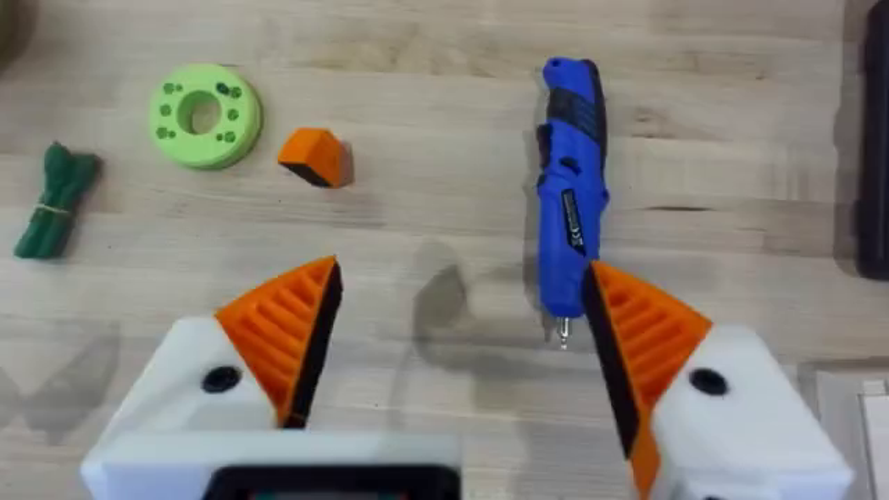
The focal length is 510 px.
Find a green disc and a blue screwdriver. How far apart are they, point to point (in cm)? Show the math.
Green disc: pixel (202, 88), depth ≈ 42.2 cm
Blue screwdriver: pixel (572, 134), depth ≈ 38.9 cm
Gap across the image ≈ 30.3 cm
Depth gap = 42.2 − 38.9 = 3.3 cm
Straight-line distance = √(gap across the image² + depth gap²) = √(30.3² + 3.3²) = 30.5 cm
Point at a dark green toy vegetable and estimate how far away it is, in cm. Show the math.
Location: (70, 168)
Edges: (39, 257), (74, 155)
Size in pixels = √((74 − 39)² + (257 − 155)²) = 108 px
Actual size ≈ 8.9 cm
Distance = focal length × actual size / size in pixels = 510 × 8.9 / 108 = 42.0 cm
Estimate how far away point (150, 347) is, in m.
0.426
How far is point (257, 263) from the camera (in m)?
0.428
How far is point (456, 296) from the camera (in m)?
0.419
